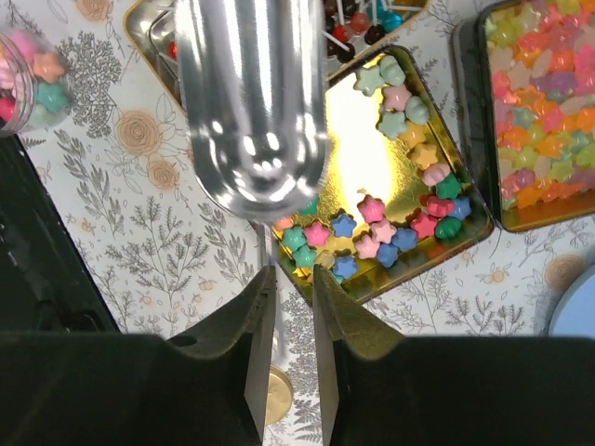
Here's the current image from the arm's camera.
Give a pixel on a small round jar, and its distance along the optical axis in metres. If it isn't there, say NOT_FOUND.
(28, 74), 0.292 m
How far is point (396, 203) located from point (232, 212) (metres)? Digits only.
0.216
